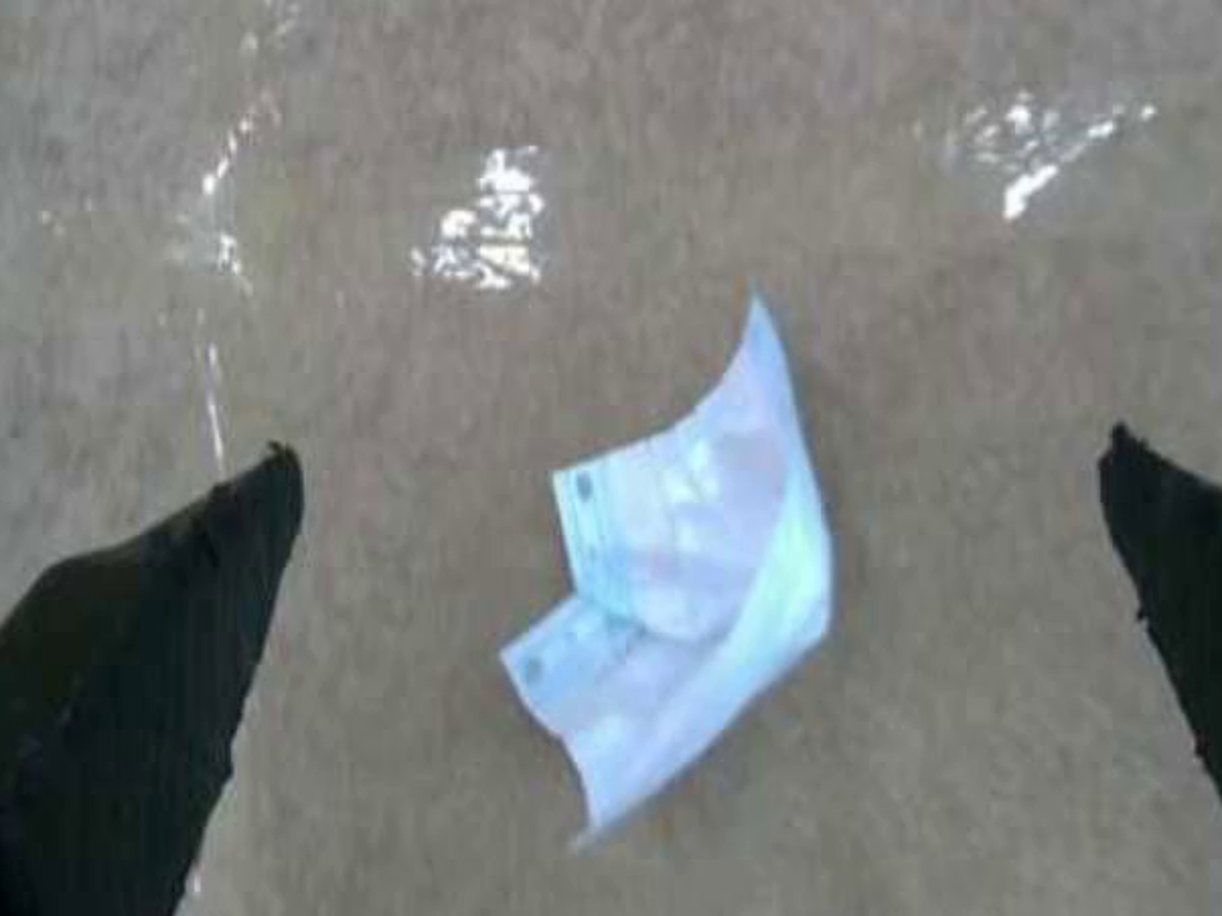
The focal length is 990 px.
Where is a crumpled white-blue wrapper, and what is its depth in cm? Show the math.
Pixel: (690, 572)
Endpoints: (582, 462), (776, 682)
Size in the image = sqrt((776 - 582)^2 + (682 - 462)^2) = 293 px
True size: about 8.9 cm
Depth = focal length * true size / size in the image = 990 * 8.9 / 293 = 30.1 cm
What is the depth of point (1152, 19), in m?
0.332
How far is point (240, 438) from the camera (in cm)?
36.0
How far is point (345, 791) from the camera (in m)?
0.330
